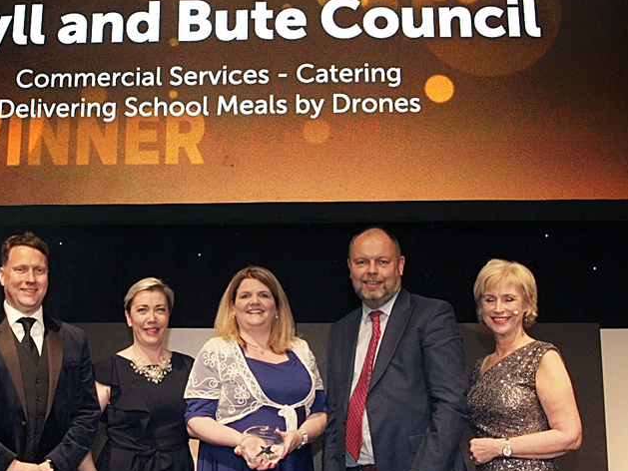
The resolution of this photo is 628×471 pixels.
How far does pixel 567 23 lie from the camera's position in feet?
14.0

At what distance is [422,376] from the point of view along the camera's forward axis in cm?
337

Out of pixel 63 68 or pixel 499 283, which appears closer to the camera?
pixel 499 283

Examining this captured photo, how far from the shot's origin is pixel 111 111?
13.4 feet

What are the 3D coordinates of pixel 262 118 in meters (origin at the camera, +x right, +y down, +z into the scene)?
(-0.24, -0.53, 4.09)

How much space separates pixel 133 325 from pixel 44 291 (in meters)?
0.37

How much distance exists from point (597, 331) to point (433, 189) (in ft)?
4.39

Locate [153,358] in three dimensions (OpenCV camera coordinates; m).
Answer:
(-0.64, 0.49, 3.55)

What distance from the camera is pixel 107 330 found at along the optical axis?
15.1 feet

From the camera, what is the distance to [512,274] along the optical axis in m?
3.41

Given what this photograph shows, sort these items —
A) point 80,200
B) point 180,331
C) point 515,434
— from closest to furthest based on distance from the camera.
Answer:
point 515,434, point 80,200, point 180,331

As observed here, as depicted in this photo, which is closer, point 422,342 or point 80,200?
point 422,342

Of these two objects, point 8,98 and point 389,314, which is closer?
point 389,314

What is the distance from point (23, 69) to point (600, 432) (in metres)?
3.34

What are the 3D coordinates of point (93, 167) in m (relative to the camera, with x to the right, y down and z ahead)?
(-0.99, -0.31, 4.02)

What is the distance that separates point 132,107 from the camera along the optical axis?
4.08m

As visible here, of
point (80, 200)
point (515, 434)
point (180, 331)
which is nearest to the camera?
point (515, 434)

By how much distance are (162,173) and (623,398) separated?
8.84 feet

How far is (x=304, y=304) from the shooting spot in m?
4.69

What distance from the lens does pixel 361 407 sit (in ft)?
11.0

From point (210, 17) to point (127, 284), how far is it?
1442mm

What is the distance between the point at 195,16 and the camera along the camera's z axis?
13.8 ft

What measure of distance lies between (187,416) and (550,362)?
1.33m
